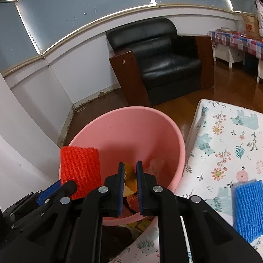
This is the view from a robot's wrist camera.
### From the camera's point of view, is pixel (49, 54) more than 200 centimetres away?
No

